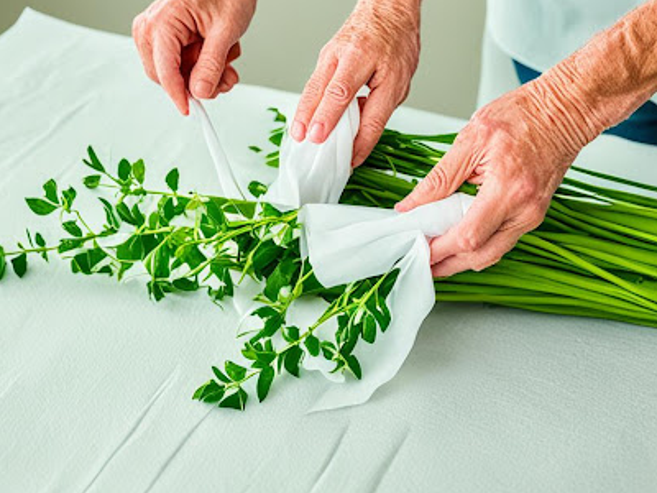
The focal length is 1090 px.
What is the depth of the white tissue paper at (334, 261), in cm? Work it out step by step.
Opposite edges: (354, 101), (354, 406)
Actual size: about 29.2 cm
Size in the image = 406 - 101 = 305 px
Depth = focal length * actual size / size in the image = 1090 * 29.2 / 305 = 104.4 cm
